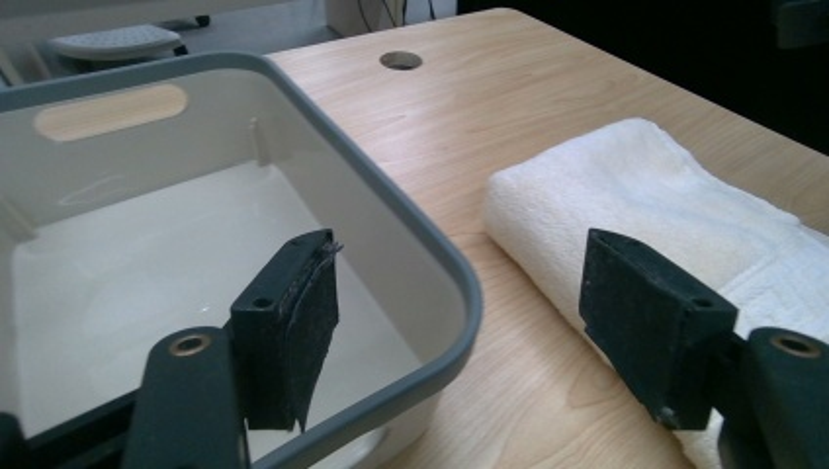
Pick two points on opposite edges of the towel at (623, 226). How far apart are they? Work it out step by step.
Actual span: about 21.1 cm
Opposite edges: (485, 222), (819, 233)
Apparent span = sqrt((819 - 485)^2 + (233 - 222)^2) = 334 px
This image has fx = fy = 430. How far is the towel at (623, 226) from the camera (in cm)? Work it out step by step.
Distance = focal length * actual span / apparent span = 430 * 21.1 / 334 = 27.2 cm
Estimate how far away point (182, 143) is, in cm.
30.0
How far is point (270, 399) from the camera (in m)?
0.07
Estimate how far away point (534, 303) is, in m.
0.26
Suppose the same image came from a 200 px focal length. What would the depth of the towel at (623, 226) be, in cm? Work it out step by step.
Distance = focal length * actual span / apparent span = 200 * 21.1 / 334 = 12.6 cm
